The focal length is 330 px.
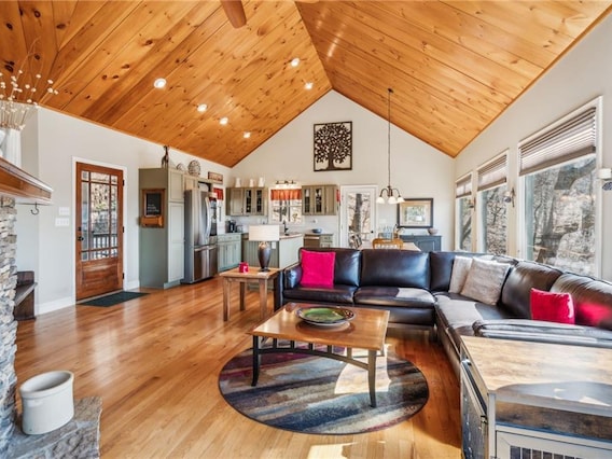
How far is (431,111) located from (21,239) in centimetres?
652

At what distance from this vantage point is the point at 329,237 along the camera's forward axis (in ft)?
27.5

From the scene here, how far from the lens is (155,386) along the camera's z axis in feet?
8.01

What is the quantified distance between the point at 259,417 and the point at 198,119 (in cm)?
553

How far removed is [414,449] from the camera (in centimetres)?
183

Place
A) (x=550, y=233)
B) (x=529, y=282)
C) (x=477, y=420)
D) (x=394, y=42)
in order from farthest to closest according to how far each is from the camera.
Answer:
(x=394, y=42) → (x=550, y=233) → (x=529, y=282) → (x=477, y=420)

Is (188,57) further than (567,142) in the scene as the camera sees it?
Yes

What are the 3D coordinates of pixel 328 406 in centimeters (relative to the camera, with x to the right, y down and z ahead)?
(14, 118, 222)

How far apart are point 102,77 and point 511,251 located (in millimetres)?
5717

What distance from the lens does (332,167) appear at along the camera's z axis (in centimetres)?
857

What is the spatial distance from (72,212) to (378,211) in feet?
20.7

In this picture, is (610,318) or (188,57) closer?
(610,318)

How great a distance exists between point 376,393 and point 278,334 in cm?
83

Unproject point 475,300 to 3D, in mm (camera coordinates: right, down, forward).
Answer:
(1689, 705, 3395)

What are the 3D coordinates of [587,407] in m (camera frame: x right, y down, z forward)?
(0.85, 0.54, 1.05)

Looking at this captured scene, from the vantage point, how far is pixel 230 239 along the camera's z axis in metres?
7.96

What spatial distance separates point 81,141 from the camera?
4753 mm

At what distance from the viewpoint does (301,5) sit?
4.78 metres

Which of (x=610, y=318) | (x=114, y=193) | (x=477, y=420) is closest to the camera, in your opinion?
(x=477, y=420)

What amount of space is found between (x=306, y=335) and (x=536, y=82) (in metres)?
3.54

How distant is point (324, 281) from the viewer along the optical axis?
4.10 metres

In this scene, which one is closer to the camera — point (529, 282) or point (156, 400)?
point (156, 400)

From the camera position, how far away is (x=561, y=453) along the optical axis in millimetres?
1116
